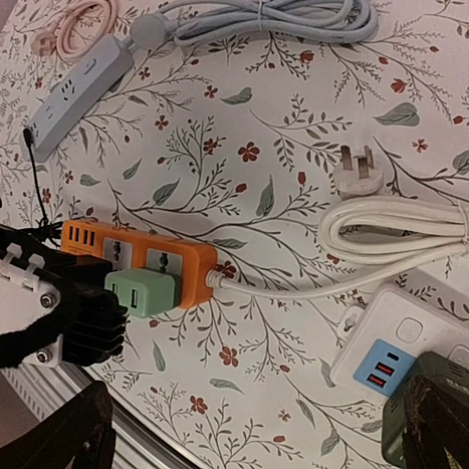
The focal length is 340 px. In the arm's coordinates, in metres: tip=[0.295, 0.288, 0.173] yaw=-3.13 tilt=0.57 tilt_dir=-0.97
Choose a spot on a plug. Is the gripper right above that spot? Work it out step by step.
Plug: at (360, 178)
Going straight down, the gripper lands at: (329, 303)
Error right in the image: about 0.026 m
Error up in the image: about 0.086 m
Image right, in the arm's axes = (cos(yaw), sin(yaw)) = (cos(-3.13), sin(-3.13)) = (-1.000, -0.012)
Image up, in the arm's axes = (-sin(yaw), cos(yaw)) = (0.012, -1.000)
Move = error right * image right + error up * image up = 0.026 * (-1.000, -0.012) + 0.086 * (0.012, -1.000) = (-0.025, -0.086) m
Goal = tip + move = (0.295, 0.288) + (-0.025, -0.086) = (0.270, 0.202) m
Length of the move = sqrt((-0.025)^2 + (-0.086)^2) = 0.090 m
Lined up (within 0.02 m)? 0.090 >= 0.02, so no
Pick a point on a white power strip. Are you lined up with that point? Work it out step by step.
White power strip: at (398, 322)
Going straight down, the gripper lands at: (329, 303)
Error right in the image: about 0.050 m
Error up in the image: about -0.008 m
Image right, in the arm's axes = (cos(yaw), sin(yaw)) = (cos(-3.13), sin(-3.13)) = (-1.000, -0.012)
Image up, in the arm's axes = (-sin(yaw), cos(yaw)) = (0.012, -1.000)
Move = error right * image right + error up * image up = 0.050 * (-1.000, -0.012) + (-0.008) * (0.012, -1.000) = (-0.050, 0.007) m
Goal = tip + move = (0.295, 0.288) + (-0.050, 0.007) = (0.245, 0.295) m
Length of the move = sqrt((-0.050)^2 + 0.007^2) = 0.050 m
Lined up (within 0.02 m)? 0.050 >= 0.02, so no
